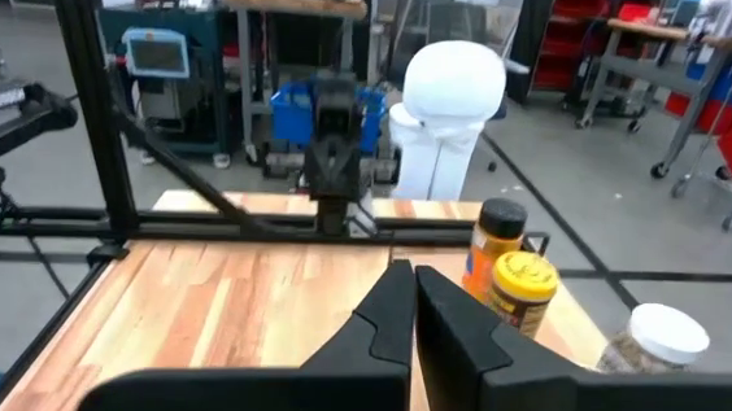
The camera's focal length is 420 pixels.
- Which one's nearer, the surface at (138,180) or the surface at (435,265)? Return JSON.
- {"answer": "surface at (435,265)"}
- the surface at (195,218) further than 1 m from cam
Return JSON.
- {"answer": false}
- The surface at (338,306) and the surface at (327,48): which of them is farther from the lens? Return JSON.
- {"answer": "surface at (327,48)"}
- How long would a straight line from the surface at (338,306) to the surface at (327,48) be? Report lengths in m. Return JSON.
- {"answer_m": 2.38}
